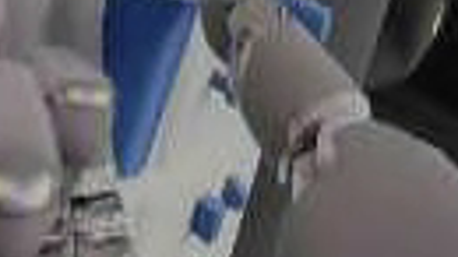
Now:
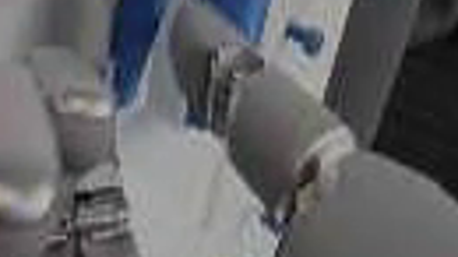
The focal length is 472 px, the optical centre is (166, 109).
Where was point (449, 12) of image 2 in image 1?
[409, 54]
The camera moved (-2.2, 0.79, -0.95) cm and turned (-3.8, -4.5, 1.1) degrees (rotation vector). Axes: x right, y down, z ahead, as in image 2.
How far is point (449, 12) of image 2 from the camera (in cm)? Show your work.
Match in image 1: (409, 54)
Lens distortion: too large to triangulate
Depth ≈ 134.8 cm
